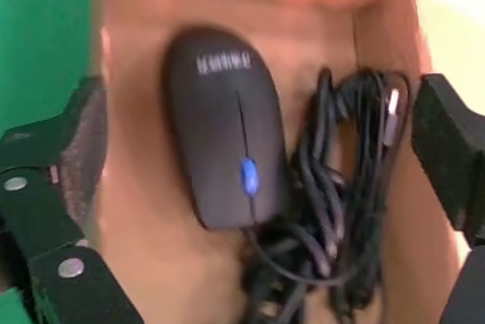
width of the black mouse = 6 cm
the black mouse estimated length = 10 cm
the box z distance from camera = 36 cm
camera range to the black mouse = 29 cm
